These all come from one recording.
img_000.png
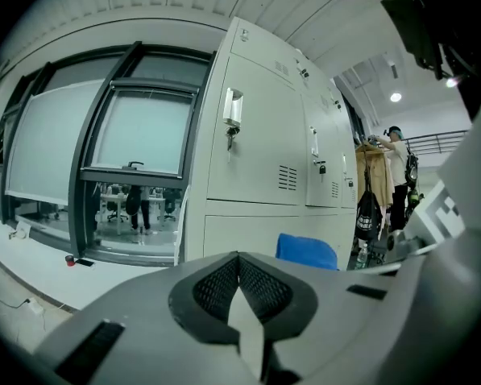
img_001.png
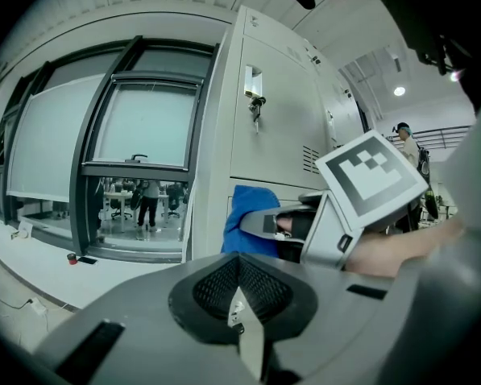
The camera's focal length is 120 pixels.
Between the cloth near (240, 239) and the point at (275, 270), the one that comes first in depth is the point at (275, 270).
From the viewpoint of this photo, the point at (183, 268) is 7.5 centimeters away.
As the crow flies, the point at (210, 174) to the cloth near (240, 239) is 10.3 centimeters.
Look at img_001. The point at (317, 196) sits 8.4 centimeters from the camera.
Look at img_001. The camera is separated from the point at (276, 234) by 11.4 centimeters.
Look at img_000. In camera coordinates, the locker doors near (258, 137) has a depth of 27.6 centimeters.
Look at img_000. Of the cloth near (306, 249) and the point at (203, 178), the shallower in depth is the cloth near (306, 249).
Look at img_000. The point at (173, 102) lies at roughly 85.4 centimeters from the camera.
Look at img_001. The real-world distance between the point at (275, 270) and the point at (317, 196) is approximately 6.2 centimeters.
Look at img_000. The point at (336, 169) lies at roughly 44.6 centimeters from the camera.
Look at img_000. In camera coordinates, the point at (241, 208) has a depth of 25.5 centimeters.
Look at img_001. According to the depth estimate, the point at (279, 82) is 23.6 centimeters from the camera.
